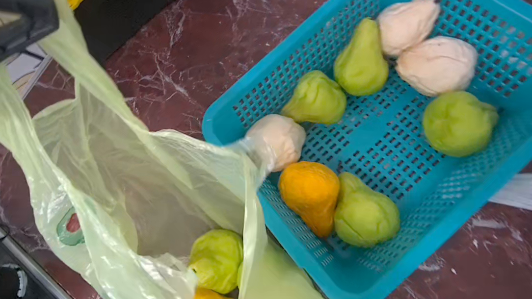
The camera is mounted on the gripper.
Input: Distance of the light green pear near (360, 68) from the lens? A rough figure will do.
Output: That's 43 centimeters.
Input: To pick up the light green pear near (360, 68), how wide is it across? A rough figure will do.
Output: Best guess: 6 centimeters.
